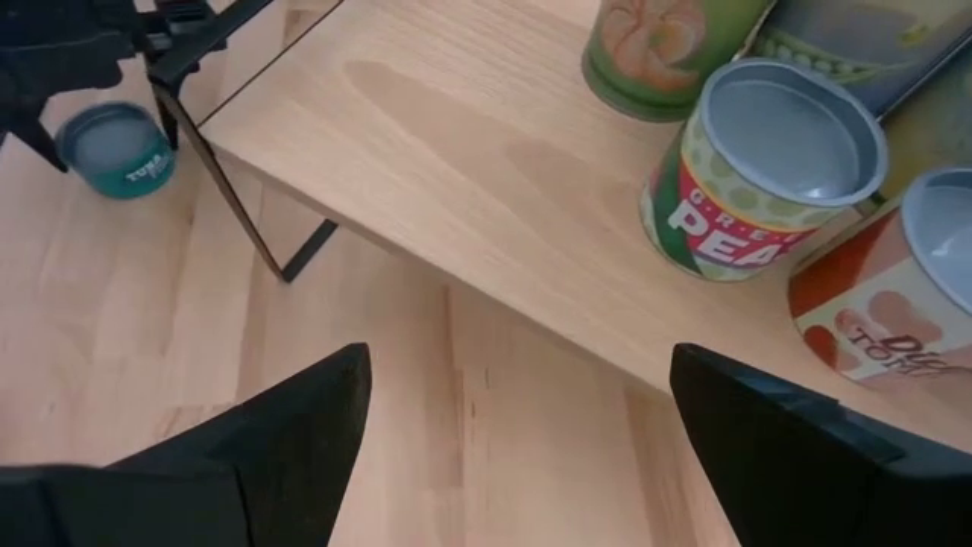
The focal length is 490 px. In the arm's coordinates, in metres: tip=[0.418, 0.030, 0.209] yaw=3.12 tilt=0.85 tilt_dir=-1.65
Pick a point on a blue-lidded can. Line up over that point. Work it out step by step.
Blue-lidded can: at (113, 145)
Spot straight below the gripper: (476, 474)
Gap right in the picture ≈ -0.261 m
Gap up in the picture ≈ 0.209 m
Picture right, in the arm's axes = (cos(yaw), sin(yaw)) = (cos(3.12), sin(3.12)) = (-1.000, 0.022)
Picture up, in the arm's axes = (-sin(yaw), cos(yaw)) = (-0.022, -1.000)
Move = gap right · picture right + gap up · picture up = -0.261 · (-1.000, 0.022) + 0.209 · (-0.022, -1.000) = (0.256, -0.215) m
New position = tip + move = (0.418, 0.030) + (0.256, -0.215) = (0.674, -0.185) m
Length of the move = √(0.256² + (-0.215)²) = 0.334 m
Lined up to begin with (within 0.02 m)? 0.334 ≥ 0.02, so no
